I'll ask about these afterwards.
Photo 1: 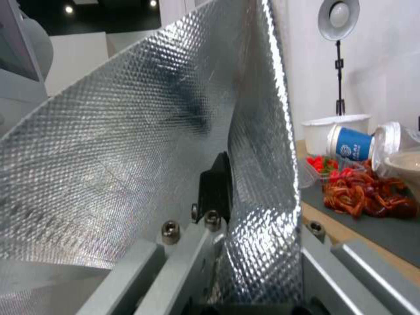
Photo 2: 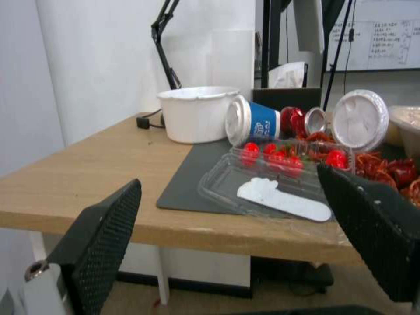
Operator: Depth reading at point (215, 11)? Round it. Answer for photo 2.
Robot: Point (215, 11) has a depth from the camera of 78 cm.
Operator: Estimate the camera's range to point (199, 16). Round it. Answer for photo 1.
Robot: In camera coordinates, point (199, 16) has a depth of 12 cm.
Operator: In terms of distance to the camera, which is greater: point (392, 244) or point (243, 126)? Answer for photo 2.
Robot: Measured from the camera, the farther of point (392, 244) and point (243, 126) is point (243, 126).
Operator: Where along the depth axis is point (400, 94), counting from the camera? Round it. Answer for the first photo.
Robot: The camera sees point (400, 94) at a depth of 76 cm.
